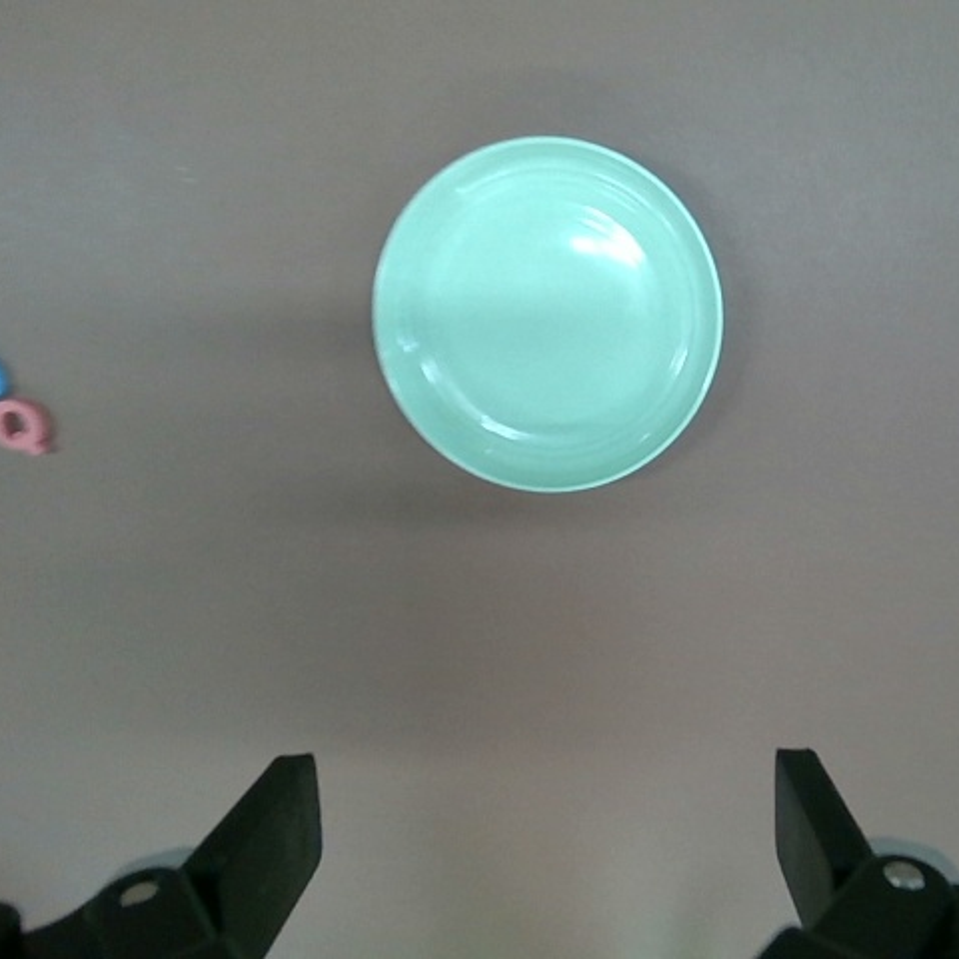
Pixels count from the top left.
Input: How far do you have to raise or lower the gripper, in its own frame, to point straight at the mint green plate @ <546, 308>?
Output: 0.128m up
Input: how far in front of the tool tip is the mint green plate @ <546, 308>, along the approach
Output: ~0.313m
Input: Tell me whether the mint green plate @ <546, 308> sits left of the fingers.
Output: yes
